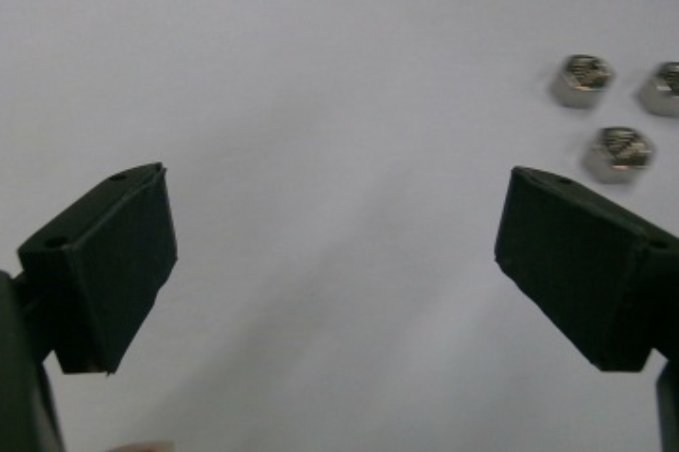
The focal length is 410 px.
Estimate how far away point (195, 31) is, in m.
0.211
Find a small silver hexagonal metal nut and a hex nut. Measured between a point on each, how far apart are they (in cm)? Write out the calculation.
Small silver hexagonal metal nut: at (619, 155), depth ≈ 16.9 cm
Hex nut: at (583, 80), depth ≈ 18.3 cm
Offset in the image plane ≈ 3.7 cm
Depth offset = 18.3 − 16.9 = 1.4 cm
Total distance = √(offset in the image plane² + depth offset²) = √(3.7² + 1.4²) = 4.0 cm
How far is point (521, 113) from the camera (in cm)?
18.7
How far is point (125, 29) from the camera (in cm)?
21.2
